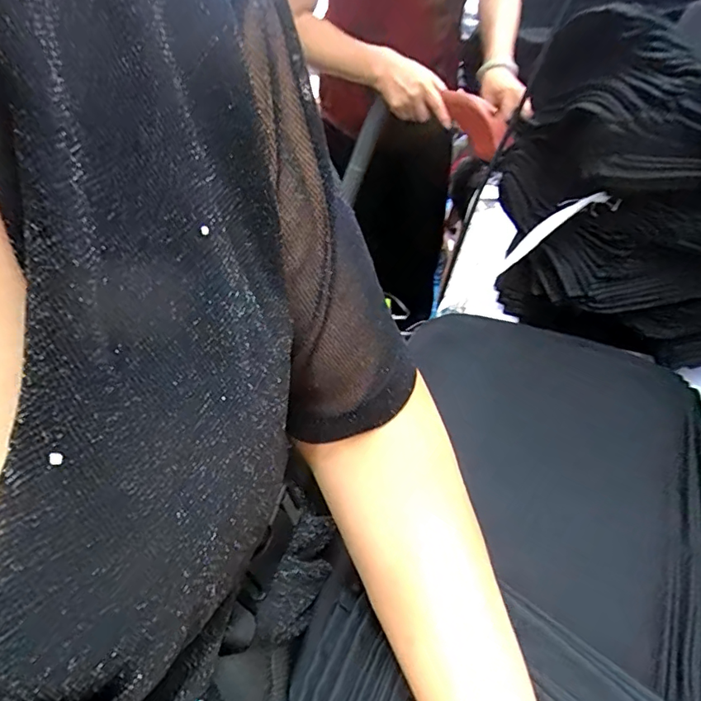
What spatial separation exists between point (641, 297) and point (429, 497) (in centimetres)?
30.7

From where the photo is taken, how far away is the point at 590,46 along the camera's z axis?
533 millimetres

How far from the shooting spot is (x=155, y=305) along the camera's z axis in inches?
5.49

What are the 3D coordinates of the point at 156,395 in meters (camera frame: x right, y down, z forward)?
(-0.054, 0.012, 0.137)

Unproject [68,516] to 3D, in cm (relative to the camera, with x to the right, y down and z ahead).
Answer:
(-6.9, 4.0, 12.0)

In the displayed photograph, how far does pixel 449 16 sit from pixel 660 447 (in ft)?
2.898

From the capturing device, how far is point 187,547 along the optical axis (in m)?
0.139

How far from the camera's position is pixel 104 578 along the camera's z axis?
125mm

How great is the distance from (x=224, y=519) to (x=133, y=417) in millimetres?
43

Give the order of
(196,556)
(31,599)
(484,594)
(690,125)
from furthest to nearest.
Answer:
(690,125)
(484,594)
(196,556)
(31,599)

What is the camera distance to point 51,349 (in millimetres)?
117

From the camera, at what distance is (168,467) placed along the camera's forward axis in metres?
0.137

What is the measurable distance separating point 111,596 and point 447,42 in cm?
113.3

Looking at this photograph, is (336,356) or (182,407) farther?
(336,356)

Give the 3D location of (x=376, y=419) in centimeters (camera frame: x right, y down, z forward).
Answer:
(1.4, 3.7, 27.1)

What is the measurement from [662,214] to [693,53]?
0.405 feet

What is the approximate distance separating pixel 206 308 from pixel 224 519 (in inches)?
2.53

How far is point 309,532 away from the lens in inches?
12.82

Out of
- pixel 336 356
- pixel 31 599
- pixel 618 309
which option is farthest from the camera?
pixel 618 309

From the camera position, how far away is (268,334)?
184 millimetres

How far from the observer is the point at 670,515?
1.286ft

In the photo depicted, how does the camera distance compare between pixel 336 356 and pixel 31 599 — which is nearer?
pixel 31 599

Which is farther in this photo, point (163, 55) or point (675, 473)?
point (675, 473)
